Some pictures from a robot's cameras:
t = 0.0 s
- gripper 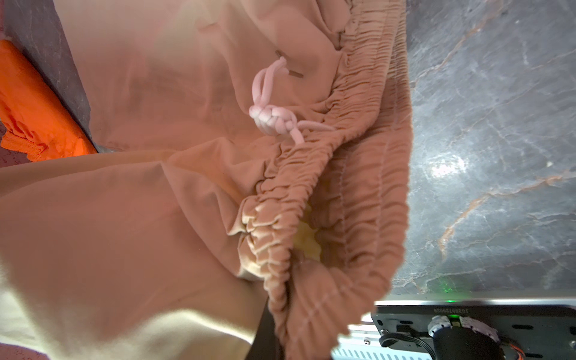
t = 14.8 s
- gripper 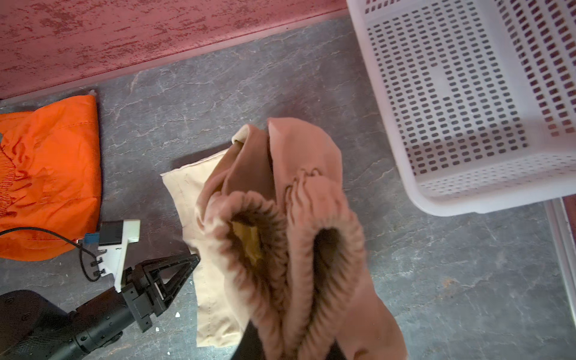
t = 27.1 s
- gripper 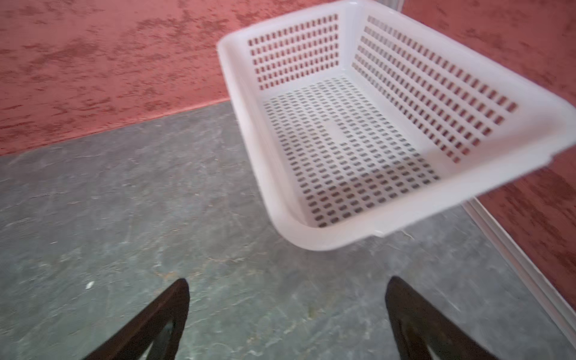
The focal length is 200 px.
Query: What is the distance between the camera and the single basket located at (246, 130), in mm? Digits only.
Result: 198
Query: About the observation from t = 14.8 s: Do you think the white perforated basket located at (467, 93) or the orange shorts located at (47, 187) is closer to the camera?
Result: white perforated basket
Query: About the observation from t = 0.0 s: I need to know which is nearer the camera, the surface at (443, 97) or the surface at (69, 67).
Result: surface at (443, 97)
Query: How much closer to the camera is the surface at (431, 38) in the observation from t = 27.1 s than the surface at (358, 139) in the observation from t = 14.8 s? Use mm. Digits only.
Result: 93
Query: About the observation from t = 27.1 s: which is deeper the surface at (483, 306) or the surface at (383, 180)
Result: surface at (383, 180)
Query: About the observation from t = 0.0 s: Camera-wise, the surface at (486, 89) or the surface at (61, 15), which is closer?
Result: surface at (486, 89)
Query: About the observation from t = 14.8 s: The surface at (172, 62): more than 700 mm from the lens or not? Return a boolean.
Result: False
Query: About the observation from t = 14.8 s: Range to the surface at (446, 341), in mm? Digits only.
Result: 294
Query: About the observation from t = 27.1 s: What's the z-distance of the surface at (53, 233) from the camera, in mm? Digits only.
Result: 282
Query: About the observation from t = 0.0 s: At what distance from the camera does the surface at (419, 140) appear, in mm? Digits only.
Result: 194
